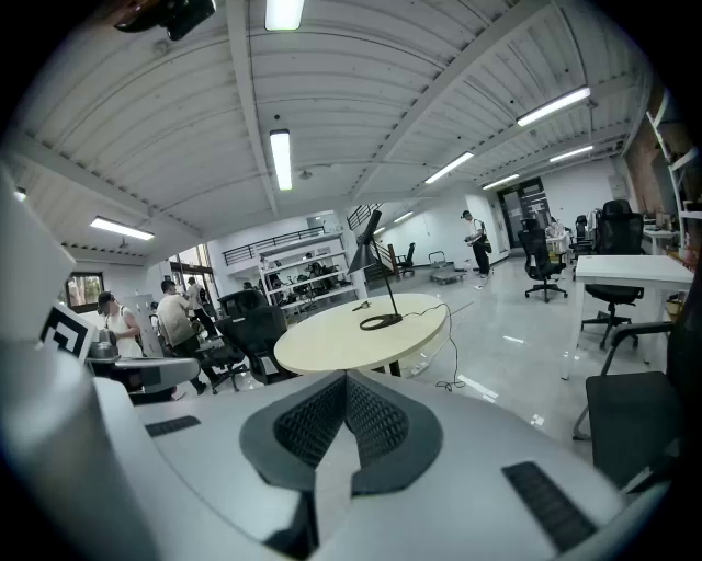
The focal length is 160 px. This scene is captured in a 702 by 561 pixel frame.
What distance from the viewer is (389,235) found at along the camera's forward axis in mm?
6355

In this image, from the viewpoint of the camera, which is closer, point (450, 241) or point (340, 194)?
point (340, 194)

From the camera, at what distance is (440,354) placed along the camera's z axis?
5.102 feet

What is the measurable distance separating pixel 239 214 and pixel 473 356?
4754 millimetres

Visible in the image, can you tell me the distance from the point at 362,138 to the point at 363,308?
2.597 metres

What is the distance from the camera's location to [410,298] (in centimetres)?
113.0

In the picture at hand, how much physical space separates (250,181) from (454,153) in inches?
166.09

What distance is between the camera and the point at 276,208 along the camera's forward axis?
130.59 inches

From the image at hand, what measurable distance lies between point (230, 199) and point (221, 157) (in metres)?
1.194

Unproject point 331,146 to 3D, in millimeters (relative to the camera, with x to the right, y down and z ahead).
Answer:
(-219, -2154, 2100)

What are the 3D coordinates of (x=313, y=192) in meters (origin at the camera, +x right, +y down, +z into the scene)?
(-0.756, -2.173, 3.483)

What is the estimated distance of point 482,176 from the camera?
3.940 m

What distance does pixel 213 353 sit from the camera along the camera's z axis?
1.754 meters

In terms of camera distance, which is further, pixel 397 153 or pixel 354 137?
pixel 397 153

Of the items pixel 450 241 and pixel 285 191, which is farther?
pixel 450 241

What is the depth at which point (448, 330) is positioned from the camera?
1.942 metres

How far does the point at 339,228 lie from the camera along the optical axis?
3.955 meters

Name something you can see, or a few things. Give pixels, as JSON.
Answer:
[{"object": "lamp", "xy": [371, 243]}]
